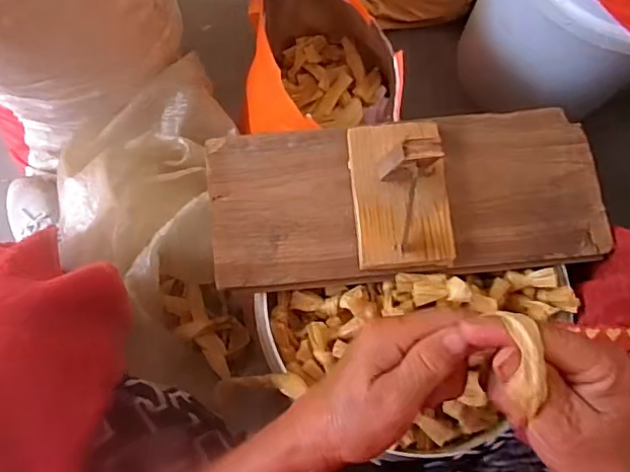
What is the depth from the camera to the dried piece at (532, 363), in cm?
29.8
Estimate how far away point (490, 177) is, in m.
0.461
